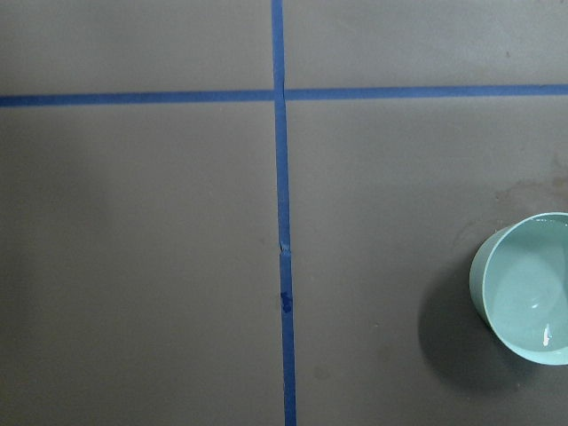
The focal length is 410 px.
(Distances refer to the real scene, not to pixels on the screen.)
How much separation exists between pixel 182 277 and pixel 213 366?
0.080 meters

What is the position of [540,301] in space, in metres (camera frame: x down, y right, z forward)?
(0.075, 0.222, 0.357)

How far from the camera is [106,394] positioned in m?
0.345

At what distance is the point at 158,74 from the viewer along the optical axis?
352 millimetres

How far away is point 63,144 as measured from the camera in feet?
1.140

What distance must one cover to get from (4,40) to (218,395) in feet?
1.152

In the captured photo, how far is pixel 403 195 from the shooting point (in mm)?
361

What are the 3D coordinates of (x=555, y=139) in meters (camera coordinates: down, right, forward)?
(-0.068, 0.242, 0.368)

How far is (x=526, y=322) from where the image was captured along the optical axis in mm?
354

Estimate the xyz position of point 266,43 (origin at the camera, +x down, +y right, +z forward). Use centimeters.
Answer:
(-14.8, -1.5, 35.7)

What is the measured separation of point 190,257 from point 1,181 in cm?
17.0

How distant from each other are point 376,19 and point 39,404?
0.436 metres

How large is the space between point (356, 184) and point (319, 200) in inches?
1.37

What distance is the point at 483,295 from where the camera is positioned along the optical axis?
0.331 meters

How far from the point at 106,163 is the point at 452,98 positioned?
304mm

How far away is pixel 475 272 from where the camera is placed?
1.143 feet

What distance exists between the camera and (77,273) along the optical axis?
34.6 centimetres

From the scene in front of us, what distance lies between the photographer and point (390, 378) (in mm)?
357
